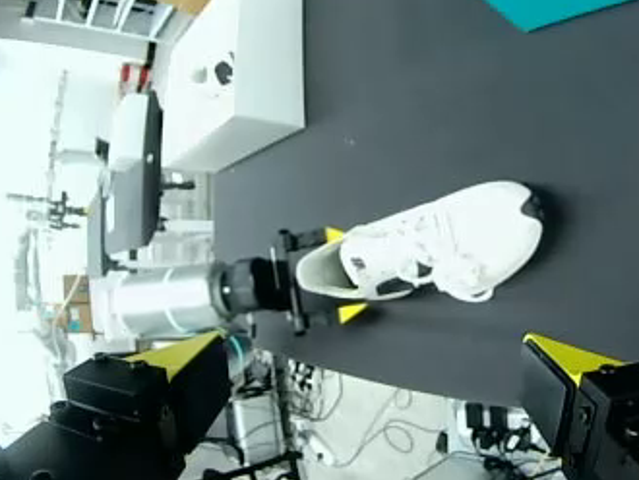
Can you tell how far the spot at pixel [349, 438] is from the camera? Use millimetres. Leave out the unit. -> 1773
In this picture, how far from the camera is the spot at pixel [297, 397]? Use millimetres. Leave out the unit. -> 2084
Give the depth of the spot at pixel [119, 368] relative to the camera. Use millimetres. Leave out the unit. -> 84
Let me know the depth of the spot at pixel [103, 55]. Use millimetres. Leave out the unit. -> 4256
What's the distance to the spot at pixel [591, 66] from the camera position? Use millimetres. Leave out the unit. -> 312
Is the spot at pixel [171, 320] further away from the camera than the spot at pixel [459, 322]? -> yep
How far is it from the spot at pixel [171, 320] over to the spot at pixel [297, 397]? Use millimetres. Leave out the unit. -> 1684
